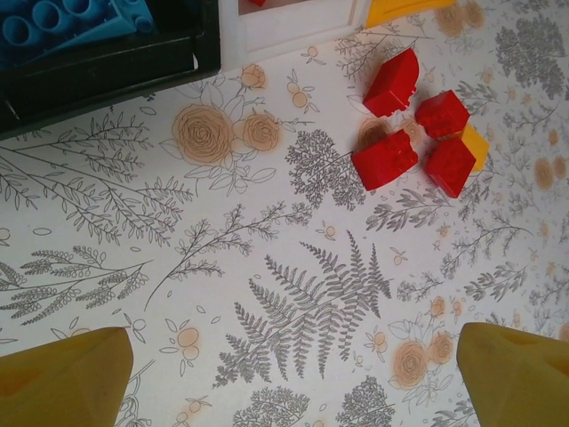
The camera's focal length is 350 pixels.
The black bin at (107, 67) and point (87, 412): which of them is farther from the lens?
the black bin at (107, 67)
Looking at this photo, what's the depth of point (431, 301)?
0.313 m
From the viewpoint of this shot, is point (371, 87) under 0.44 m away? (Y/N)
Y
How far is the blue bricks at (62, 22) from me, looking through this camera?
0.164 m
